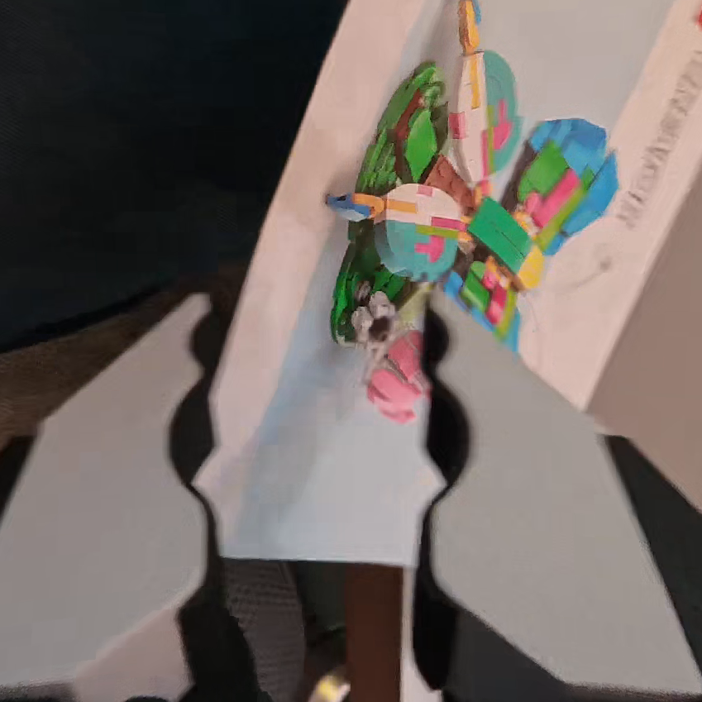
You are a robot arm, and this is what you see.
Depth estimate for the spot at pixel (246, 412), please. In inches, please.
roughly 5.8 in
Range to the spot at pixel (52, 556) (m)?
roughly 0.074 m
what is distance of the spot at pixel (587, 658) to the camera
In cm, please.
roughly 6.6 cm
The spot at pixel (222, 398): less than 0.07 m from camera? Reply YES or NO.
NO
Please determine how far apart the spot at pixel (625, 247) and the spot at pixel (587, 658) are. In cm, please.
roughly 16.0 cm
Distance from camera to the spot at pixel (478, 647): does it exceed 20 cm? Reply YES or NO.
NO
